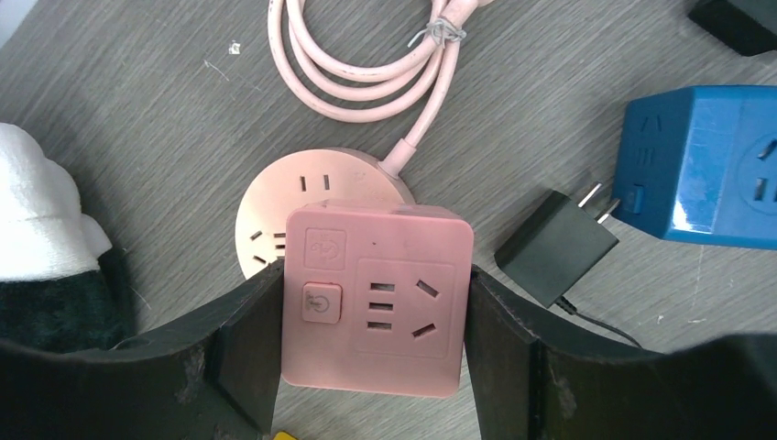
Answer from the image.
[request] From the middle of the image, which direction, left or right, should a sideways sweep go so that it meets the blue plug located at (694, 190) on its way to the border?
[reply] right
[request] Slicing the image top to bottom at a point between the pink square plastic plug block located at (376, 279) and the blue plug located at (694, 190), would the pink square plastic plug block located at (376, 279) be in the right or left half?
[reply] left
